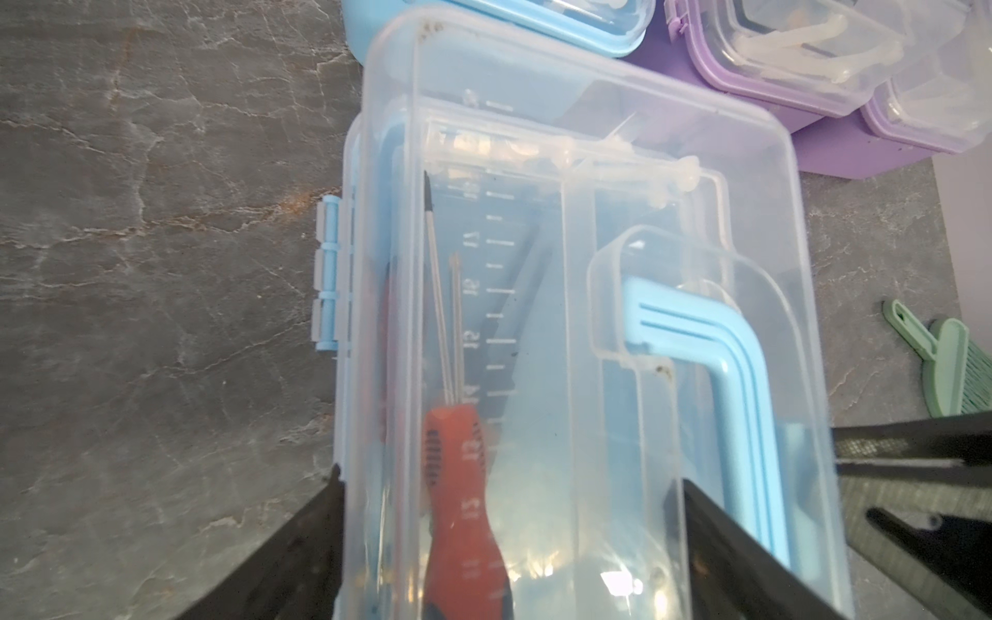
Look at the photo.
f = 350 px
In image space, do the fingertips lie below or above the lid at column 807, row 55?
In the picture, the fingertips are below the lid at column 807, row 55.
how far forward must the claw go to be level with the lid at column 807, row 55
The lid at column 807, row 55 is 17.8 centimeters ahead.
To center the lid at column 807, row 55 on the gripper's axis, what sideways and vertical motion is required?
The gripper should go 18.0 centimeters to the right and 11.9 centimeters up.
